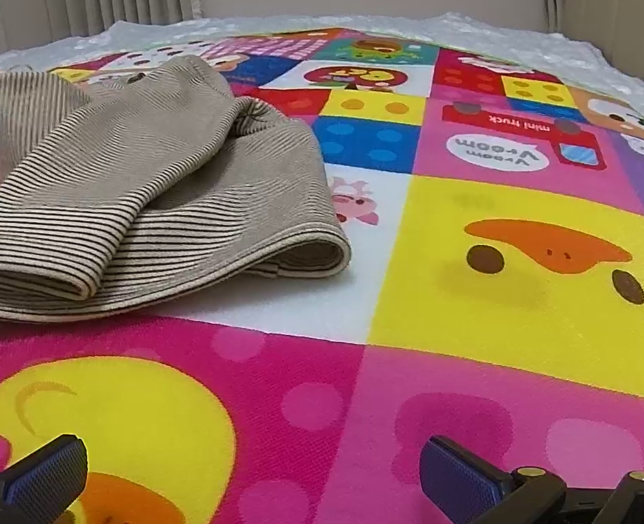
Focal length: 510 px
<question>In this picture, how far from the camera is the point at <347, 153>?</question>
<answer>40.4 cm</answer>
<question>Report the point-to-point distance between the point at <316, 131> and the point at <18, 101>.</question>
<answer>24.5 cm</answer>
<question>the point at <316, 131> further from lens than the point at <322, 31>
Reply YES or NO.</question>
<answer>NO</answer>
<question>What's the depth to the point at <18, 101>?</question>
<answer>30.9 cm</answer>
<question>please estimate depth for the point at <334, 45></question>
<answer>83.4 cm</answer>
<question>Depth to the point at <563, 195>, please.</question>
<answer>35.3 cm</answer>
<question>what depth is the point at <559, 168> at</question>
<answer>39.9 cm</answer>
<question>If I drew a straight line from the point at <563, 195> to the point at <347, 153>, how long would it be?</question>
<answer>17.1 cm</answer>
